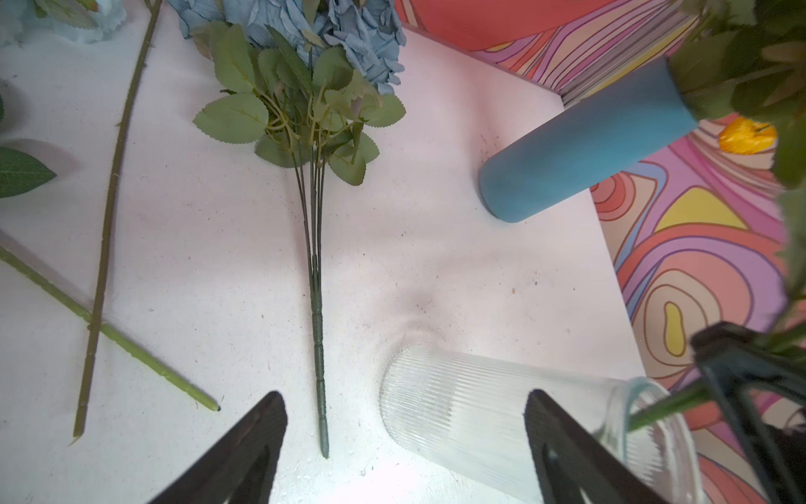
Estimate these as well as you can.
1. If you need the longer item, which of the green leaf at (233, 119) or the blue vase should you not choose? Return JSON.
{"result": "the green leaf"}
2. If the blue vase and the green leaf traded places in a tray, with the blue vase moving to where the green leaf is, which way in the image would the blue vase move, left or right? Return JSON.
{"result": "left"}
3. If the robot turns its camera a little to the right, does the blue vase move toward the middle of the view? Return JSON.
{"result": "yes"}
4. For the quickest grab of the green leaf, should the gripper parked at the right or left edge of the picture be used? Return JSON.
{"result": "left"}
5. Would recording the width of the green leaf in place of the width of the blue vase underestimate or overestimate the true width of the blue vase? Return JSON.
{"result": "underestimate"}
